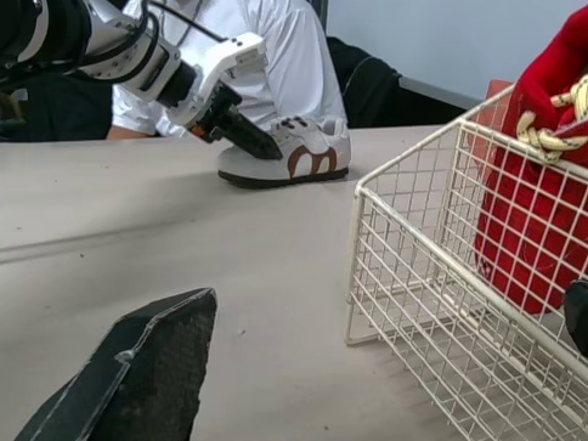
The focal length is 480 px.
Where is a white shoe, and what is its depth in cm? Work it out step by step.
Location: (317, 151)
Edge pixels: (280, 121), (288, 185)
Apparent size = sqrt((288 - 280)^2 + (185 - 121)^2) = 64 px
Physical size ≈ 7.0 cm
Distance = focal length * physical size / apparent size = 480 * 7.0 / 64 = 52.5 cm
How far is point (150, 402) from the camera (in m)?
0.069
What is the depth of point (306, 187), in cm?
51.5
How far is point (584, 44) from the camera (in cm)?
19.9
